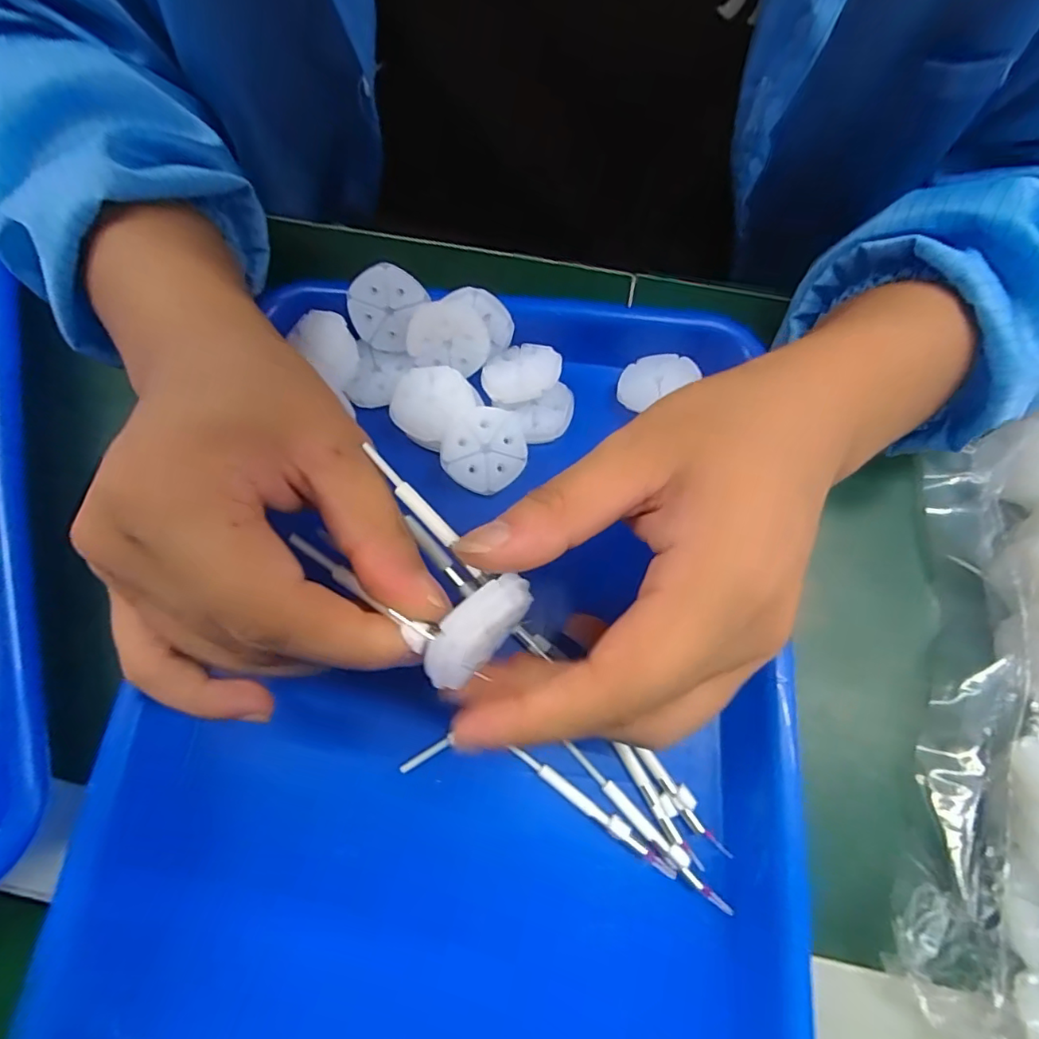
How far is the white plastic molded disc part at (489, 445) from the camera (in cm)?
25.1
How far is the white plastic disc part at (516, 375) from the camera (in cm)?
26.1
